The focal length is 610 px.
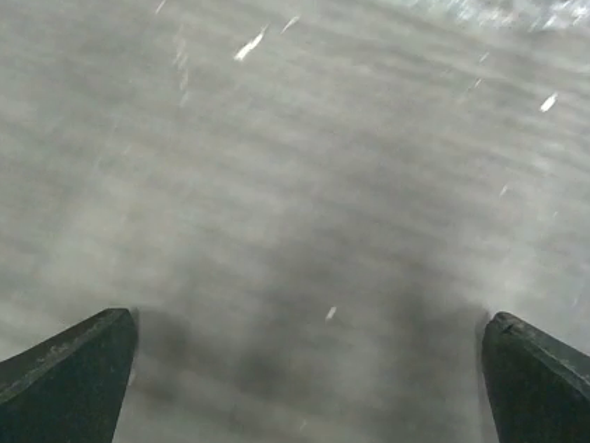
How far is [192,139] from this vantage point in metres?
0.16

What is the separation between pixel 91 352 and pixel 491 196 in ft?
0.34

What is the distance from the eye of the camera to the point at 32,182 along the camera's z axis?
0.16 meters

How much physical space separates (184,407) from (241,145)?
0.07 m

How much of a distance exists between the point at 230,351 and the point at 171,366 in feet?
0.05

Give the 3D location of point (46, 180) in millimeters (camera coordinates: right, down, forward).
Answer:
(-64, -10, 159)

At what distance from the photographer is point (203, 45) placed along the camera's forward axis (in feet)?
0.53

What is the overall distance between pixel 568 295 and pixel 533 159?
0.118 feet

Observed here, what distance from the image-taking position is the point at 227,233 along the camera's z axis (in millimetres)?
156

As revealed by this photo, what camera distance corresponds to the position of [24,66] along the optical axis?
162mm

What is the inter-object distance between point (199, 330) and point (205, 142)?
48 mm

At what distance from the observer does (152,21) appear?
162 millimetres

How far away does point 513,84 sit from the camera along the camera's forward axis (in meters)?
0.16

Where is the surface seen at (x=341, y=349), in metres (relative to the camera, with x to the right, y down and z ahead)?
(0.012, 0.032, 0.151)

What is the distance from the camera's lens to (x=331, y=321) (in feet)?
0.50

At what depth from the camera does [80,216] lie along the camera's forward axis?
0.16m

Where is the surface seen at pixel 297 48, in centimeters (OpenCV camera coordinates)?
(0.1, -4.5, 15.9)
